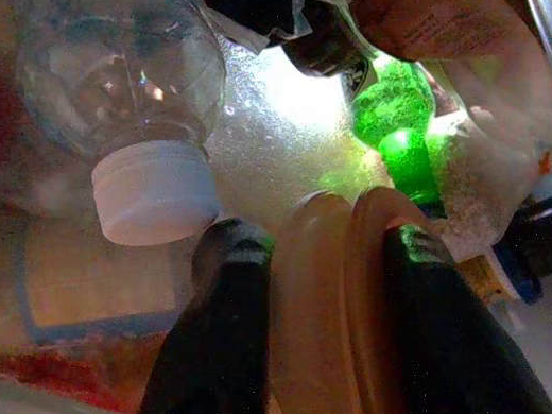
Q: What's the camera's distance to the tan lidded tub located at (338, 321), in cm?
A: 7.4 cm
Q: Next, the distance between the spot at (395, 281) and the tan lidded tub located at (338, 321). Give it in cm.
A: 1.2 cm
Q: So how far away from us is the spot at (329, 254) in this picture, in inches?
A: 3.3 in
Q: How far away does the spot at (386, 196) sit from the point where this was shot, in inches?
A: 4.0 in
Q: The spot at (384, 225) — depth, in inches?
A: 3.7 in
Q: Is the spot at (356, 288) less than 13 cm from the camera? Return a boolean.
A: true
